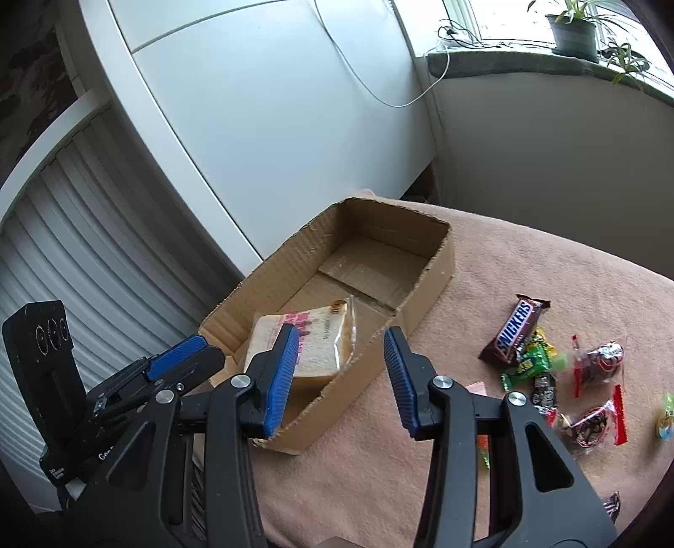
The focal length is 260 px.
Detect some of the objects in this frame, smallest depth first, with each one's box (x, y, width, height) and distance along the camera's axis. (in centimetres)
1. green wrapped candy: [501, 341, 51, 50]; 16.0 cm
2. packaged white bread: [244, 299, 112, 88]; 21.8 cm
3. cardboard box: [199, 198, 255, 256]; 30.8 cm

